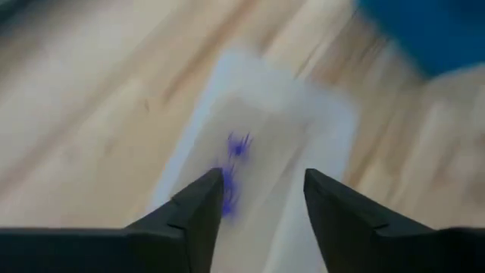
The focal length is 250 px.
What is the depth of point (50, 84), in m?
0.210
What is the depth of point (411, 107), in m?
0.326
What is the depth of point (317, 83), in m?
0.291
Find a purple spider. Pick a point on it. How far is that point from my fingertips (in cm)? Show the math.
Where the fingertips would meet: at (266, 181), depth ~ 11.0 cm
Purple spider: at (238, 146), depth ~ 24.5 cm
Ahead = object depth - fingertip depth = 24.5 - 11.0 = 13.5 cm
Right of the fingertips ~ -1.6 cm
Down from the fingertips ~ -1.1 cm
Distance = sqrt(ahead**2 + right**2 + down**2) = sqrt(13.5**2 + (-1.6)**2 + (-1.1)**2) = 13.6 cm
